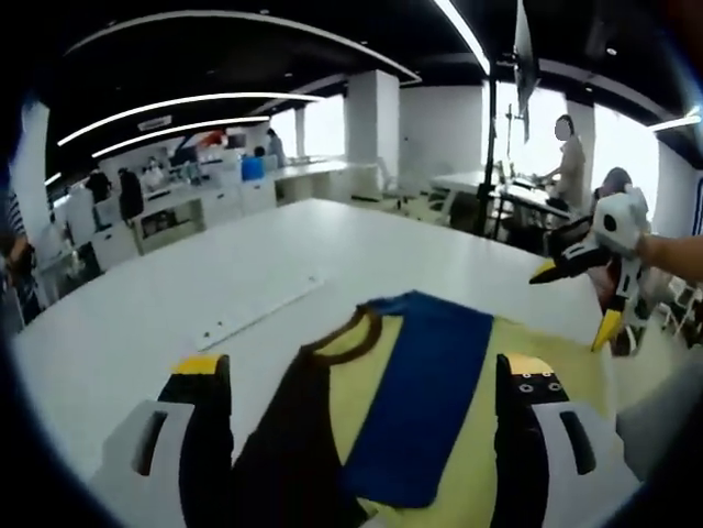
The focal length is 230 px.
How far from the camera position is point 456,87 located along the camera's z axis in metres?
3.22

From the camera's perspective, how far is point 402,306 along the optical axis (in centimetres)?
37.0

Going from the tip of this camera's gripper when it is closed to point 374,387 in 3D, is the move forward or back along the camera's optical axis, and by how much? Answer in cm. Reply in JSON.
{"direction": "forward", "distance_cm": 11.0}

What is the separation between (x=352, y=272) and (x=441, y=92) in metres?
4.63

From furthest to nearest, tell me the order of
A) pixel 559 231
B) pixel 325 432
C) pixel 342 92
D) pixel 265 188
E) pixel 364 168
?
pixel 342 92
pixel 364 168
pixel 265 188
pixel 559 231
pixel 325 432

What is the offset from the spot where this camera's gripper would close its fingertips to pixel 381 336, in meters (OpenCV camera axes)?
(0.031, 0.056, 0.186)

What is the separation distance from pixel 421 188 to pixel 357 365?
12.998ft

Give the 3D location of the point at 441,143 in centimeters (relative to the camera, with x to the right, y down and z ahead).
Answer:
(150.4, -217.9, 383.2)

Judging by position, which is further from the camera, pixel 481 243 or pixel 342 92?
pixel 342 92

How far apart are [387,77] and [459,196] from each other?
116.04 inches

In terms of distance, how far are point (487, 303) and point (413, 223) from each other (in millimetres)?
427

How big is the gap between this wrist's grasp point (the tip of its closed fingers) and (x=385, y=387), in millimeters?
148

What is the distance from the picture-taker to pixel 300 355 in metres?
0.28

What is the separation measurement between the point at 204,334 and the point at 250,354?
98mm

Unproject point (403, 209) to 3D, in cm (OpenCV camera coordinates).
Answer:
(56.9, -66.6, 305.1)

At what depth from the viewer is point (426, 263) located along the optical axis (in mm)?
505

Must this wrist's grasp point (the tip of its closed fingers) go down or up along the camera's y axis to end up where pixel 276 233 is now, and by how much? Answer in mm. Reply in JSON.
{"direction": "up", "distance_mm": 127}

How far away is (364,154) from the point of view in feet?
12.74

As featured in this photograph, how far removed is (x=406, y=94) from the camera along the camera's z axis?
3.83m

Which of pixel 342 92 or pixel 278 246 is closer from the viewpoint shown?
pixel 278 246

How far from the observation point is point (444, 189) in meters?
2.11

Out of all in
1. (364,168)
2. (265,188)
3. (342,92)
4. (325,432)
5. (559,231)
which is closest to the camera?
(325,432)

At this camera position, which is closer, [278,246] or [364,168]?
[278,246]

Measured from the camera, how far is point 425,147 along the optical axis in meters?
4.05

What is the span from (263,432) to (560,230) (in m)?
1.73

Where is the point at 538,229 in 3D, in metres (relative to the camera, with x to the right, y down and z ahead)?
(1.412, -0.237, 1.449)

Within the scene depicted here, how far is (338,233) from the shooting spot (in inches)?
26.08
